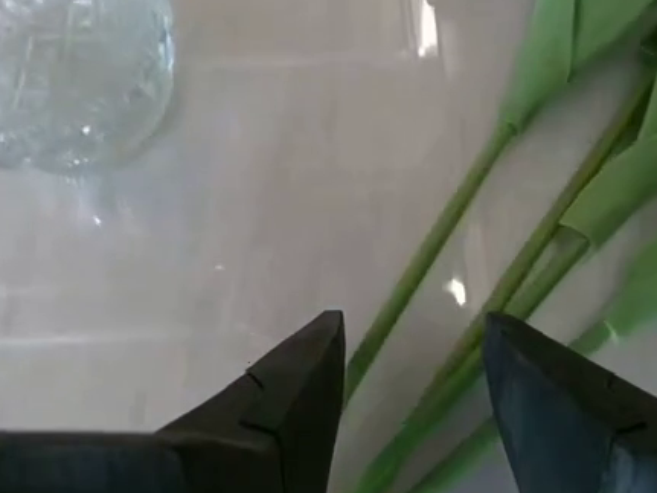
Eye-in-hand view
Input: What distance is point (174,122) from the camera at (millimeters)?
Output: 143 millimeters
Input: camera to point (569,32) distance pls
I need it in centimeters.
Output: 13.0 centimeters
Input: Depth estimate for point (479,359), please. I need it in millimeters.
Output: 112 millimeters
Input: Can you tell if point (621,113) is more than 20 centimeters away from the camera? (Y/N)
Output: N
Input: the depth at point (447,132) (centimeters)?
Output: 13.2 centimeters
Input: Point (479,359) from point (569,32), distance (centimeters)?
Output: 9.2 centimeters
